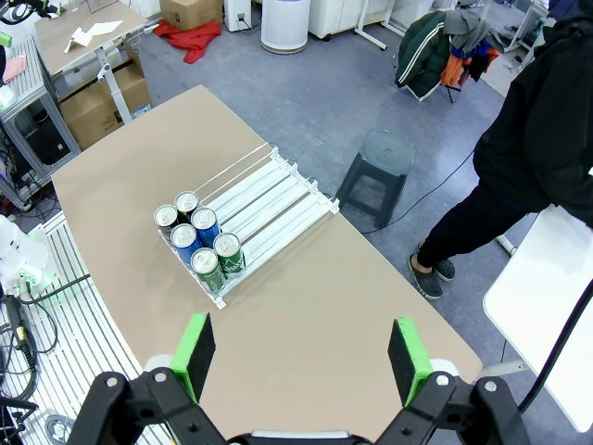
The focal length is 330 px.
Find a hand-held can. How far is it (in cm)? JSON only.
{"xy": [205, 260], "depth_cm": 60.3}
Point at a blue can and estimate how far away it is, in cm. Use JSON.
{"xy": [183, 236], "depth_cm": 62.2}
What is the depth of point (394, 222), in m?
1.885
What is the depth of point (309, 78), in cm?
239.2
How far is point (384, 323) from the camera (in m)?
0.708
